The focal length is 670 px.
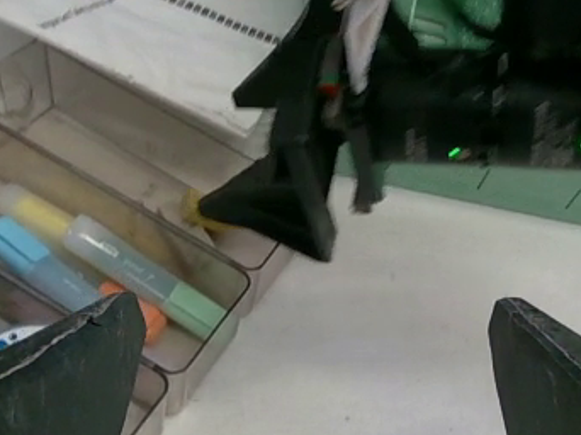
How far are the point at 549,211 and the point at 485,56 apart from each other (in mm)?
296

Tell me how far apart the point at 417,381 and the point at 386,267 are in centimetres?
9.1

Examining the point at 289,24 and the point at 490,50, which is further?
the point at 289,24

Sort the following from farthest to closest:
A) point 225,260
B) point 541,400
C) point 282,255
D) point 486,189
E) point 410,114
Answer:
point 486,189
point 282,255
point 225,260
point 410,114
point 541,400

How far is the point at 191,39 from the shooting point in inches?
22.64

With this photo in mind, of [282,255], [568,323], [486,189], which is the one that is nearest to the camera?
[282,255]

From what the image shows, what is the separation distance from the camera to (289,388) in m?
0.421

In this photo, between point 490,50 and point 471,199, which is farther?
point 471,199

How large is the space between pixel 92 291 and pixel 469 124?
0.244 meters

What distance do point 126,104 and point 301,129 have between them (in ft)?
0.851

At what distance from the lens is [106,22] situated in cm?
53.4

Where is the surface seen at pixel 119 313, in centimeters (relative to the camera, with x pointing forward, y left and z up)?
(14.3, 3.6, -2.0)

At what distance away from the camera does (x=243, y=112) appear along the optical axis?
49.4cm

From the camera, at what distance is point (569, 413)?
3.75 inches

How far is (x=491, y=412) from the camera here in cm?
43.5

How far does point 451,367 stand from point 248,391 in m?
0.140

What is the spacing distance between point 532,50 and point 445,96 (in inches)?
1.58

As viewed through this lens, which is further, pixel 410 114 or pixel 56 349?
pixel 410 114

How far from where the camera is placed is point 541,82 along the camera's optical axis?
0.891 feet

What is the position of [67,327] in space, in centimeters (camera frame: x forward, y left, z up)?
(12.3, 4.0, -2.0)

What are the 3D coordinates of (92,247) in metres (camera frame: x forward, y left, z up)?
(0.411, 0.119, -0.018)

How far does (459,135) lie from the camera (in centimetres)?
28.9

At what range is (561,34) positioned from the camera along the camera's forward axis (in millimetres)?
251
